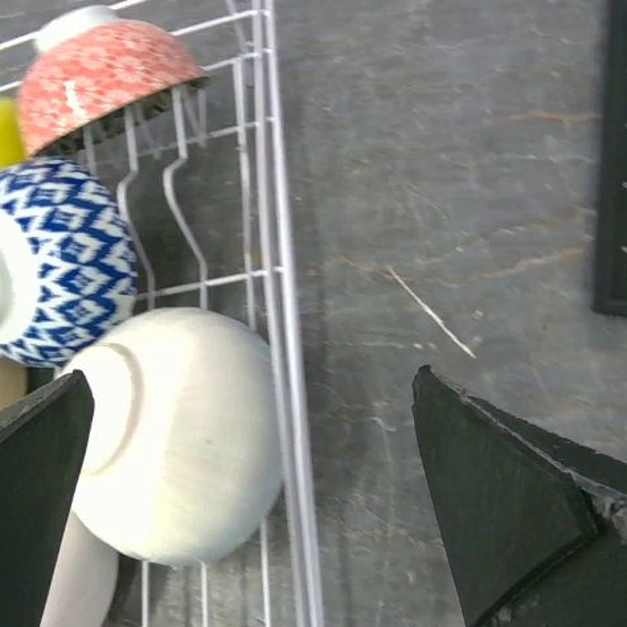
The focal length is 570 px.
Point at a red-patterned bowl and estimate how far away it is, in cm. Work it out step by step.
Position in the image: (113, 62)
Endpoints: (18, 111), (171, 34)
Size in the image = sqrt((171 - 18)^2 + (111 - 34)^2) = 171 px
True size: about 8.9 cm
Depth = focal length * true size / size in the image = 570 * 8.9 / 171 = 29.7 cm
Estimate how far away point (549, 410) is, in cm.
26.9
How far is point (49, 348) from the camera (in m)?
0.28
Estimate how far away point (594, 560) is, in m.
0.07
